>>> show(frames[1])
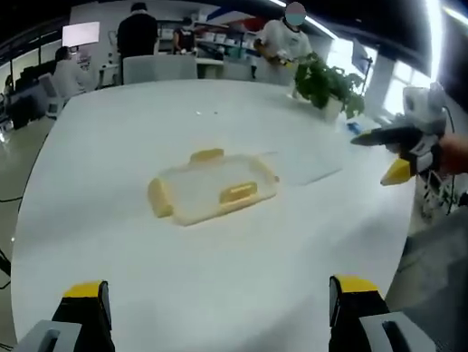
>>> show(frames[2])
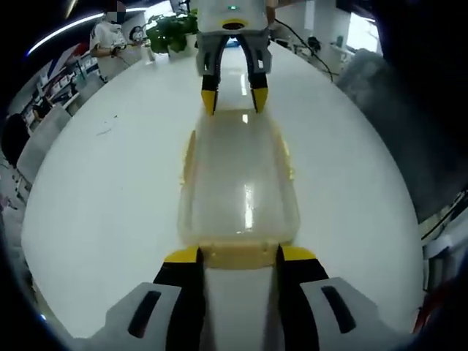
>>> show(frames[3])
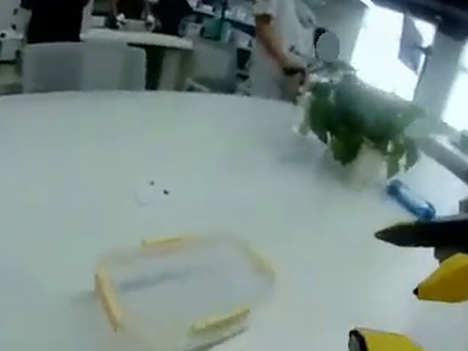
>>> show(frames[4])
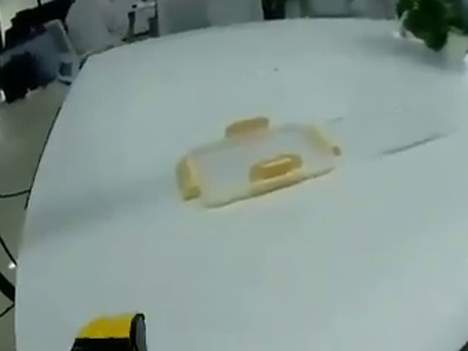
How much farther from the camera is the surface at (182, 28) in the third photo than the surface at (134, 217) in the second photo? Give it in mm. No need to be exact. 3810 millimetres
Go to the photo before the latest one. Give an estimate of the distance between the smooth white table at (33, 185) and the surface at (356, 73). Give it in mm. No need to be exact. 864 millimetres
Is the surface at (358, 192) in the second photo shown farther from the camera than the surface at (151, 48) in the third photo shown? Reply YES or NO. NO
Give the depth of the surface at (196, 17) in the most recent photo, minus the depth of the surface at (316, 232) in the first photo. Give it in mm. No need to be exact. 788 millimetres
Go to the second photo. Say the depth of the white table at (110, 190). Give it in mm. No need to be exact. 159 millimetres
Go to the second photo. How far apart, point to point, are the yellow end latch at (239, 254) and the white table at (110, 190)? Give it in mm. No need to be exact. 187 millimetres
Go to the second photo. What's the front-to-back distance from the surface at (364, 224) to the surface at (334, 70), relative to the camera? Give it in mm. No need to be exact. 2346 millimetres
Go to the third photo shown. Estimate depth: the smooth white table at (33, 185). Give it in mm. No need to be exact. 432 millimetres
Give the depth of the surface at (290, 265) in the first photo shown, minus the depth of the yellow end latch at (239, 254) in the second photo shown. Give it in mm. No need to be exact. 94 millimetres
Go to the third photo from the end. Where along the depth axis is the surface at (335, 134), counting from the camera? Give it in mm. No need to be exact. 205 millimetres
